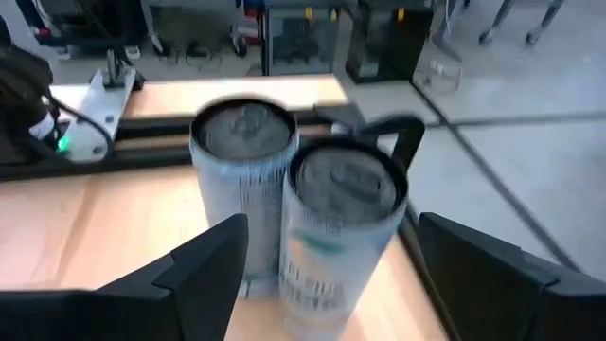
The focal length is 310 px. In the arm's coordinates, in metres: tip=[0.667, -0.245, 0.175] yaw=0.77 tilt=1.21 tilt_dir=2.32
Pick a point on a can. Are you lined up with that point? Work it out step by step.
Can: at (244, 135)
Going straight down, the gripper lands: below the picture
Error right in the picture ≈ -0.041 m
Error up in the picture ≈ 0.060 m
Picture right, in the arm's axes = (cos(yaw), sin(yaw)) = (cos(0.77), sin(0.77)) = (0.718, 0.696)
Picture up, in the arm's axes = (-sin(yaw), cos(yaw)) = (-0.696, 0.718)
Move = error right · picture right + error up · picture up = -0.041 · (0.718, 0.696) + 0.060 · (-0.696, 0.718) = (-0.071, 0.015) m
New position = tip + move = (0.667, -0.245) + (-0.071, 0.015) = (0.596, -0.230) m
Length of the move = √((-0.071)² + 0.015²) = 0.073 m
Lined up (within 0.02 m)? 0.073 ≥ 0.02, so no
